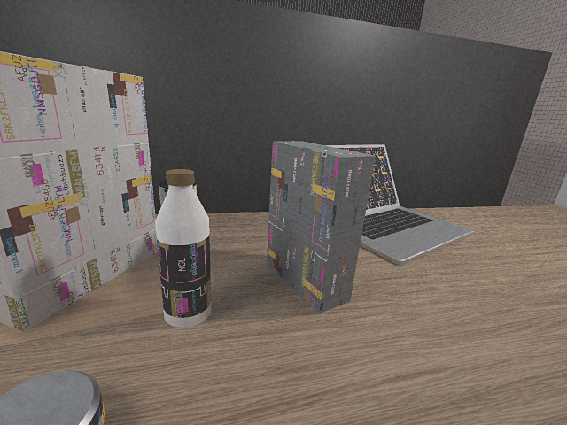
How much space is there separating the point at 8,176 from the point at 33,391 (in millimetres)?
209

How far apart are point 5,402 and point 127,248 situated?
0.256m

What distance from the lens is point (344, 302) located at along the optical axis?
0.418 metres

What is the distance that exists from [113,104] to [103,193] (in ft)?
0.414

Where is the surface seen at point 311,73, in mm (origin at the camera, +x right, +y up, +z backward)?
(89, 444, -896)

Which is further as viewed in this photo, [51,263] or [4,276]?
[51,263]

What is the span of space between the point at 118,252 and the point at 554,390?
1.908 ft

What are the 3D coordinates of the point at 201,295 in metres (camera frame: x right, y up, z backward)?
(-0.102, -0.103, -0.351)

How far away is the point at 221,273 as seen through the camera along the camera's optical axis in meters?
0.476

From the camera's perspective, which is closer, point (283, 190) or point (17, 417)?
point (17, 417)

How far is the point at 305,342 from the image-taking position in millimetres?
344

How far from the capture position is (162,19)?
29.80 inches

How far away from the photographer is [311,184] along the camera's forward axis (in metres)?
0.372

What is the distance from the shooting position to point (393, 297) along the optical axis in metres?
0.444

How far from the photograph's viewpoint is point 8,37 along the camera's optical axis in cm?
69.4

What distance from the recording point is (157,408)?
0.258m

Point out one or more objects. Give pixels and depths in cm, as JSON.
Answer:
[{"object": "bottle", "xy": [183, 252], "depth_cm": 32.0}, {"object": "box", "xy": [317, 219], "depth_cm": 37.0}]

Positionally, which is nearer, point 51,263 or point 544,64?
point 51,263
